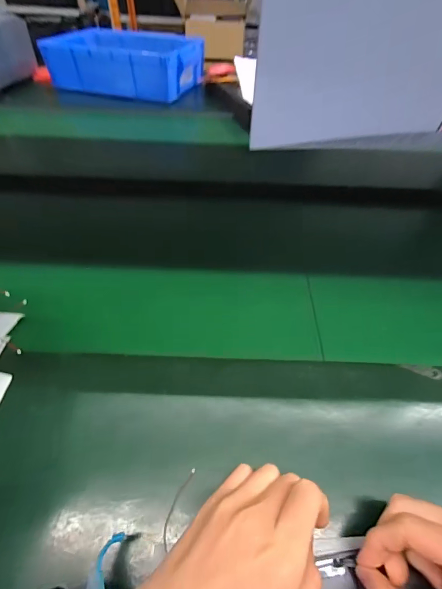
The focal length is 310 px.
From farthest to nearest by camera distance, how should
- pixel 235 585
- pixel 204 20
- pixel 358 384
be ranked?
pixel 204 20
pixel 358 384
pixel 235 585

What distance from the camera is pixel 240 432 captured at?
29.0 centimetres

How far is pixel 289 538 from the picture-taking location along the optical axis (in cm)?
18.5

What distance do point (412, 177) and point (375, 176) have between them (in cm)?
8.9

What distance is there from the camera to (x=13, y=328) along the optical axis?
0.333 metres

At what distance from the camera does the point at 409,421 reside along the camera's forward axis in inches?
11.51

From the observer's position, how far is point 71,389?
0.304 meters

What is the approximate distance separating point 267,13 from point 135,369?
0.543 metres

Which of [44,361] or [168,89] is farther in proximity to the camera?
[168,89]

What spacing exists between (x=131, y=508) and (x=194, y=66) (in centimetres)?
96.7

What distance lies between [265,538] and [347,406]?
0.502 ft

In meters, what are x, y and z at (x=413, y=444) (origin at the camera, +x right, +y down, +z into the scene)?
(0.173, 0.135, 0.281)

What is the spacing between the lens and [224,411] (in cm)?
29.7

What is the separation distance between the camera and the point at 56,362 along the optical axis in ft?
1.031

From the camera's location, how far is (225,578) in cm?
18.3

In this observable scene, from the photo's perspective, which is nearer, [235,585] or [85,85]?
[235,585]

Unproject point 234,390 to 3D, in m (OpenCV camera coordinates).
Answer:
(0.013, 0.093, 0.304)

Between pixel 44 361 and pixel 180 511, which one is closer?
pixel 180 511

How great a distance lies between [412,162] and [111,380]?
35.23 inches

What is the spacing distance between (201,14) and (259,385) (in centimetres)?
264.5

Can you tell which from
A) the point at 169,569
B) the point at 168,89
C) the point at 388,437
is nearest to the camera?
the point at 169,569

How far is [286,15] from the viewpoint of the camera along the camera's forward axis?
0.466m

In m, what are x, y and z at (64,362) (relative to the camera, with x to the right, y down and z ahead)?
(-0.157, 0.068, 0.314)
